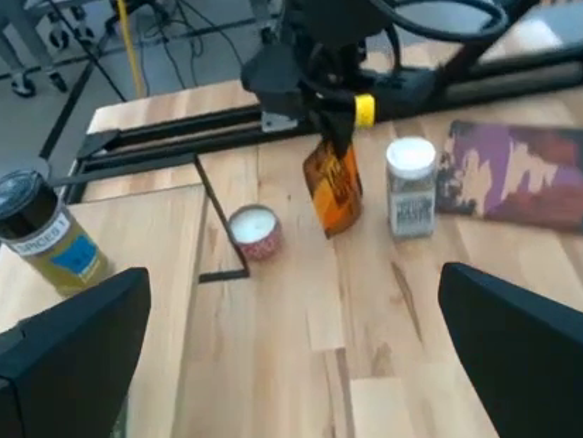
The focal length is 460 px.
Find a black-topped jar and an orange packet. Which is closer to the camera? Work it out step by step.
Black-topped jar: pixel (23, 212), depth ≈ 28.1 cm
Orange packet: pixel (331, 171), depth ≈ 48.3 cm
Compare the depths: 28.1 < 48.3
Closer: black-topped jar
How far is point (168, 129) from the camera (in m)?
0.731
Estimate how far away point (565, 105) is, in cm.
58.5
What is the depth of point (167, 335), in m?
0.316
